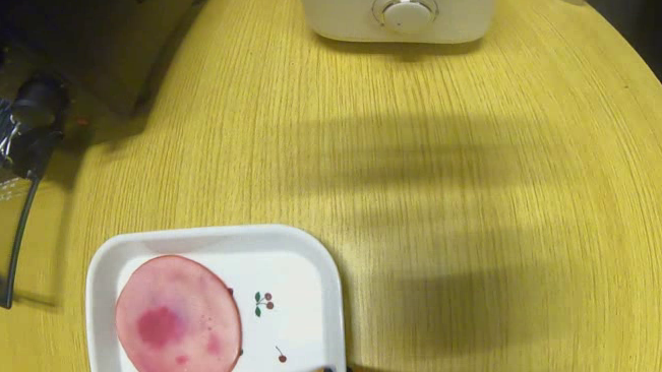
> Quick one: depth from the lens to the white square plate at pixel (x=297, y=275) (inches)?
6 in
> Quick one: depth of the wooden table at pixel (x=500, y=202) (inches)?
6 in
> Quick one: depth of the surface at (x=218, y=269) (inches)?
6 in
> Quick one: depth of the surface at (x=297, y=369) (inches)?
5 in
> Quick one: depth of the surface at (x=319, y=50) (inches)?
8 in
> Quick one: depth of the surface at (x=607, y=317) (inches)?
4 in
